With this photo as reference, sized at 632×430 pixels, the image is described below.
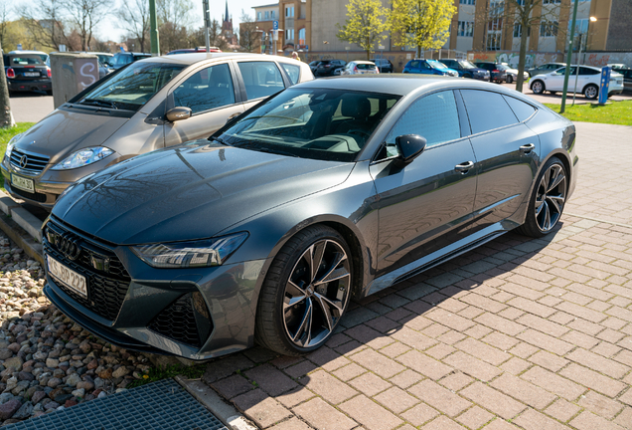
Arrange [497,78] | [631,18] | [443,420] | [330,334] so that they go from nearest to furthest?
[443,420] < [330,334] < [497,78] < [631,18]

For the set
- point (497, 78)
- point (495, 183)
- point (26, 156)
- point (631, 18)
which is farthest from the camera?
point (631, 18)

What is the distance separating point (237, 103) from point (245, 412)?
4470 mm

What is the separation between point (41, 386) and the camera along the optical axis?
10.0ft

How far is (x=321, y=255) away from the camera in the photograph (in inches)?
125

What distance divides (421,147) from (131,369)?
227 cm

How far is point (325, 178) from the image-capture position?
333 centimetres

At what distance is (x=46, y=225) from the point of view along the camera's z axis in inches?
132

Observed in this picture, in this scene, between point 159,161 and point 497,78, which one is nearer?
point 159,161

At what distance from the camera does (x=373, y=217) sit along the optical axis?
3457mm

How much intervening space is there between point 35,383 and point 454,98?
11.6 ft

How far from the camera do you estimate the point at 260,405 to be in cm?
277

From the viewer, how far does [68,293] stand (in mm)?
3172

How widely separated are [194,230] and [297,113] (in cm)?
171

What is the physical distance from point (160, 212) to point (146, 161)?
94 centimetres

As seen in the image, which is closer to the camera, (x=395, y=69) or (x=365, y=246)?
(x=365, y=246)

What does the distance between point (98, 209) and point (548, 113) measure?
440 centimetres

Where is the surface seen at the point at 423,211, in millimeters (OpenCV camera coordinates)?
(769, -25, 3857)

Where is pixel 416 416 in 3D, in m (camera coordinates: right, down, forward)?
(0.51, 1.01, 2.72)

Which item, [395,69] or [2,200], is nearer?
[2,200]

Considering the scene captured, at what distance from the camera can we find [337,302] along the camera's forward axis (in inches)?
134

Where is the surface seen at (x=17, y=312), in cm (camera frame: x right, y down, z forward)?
(-215, 70, 390)

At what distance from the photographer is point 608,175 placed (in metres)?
8.66
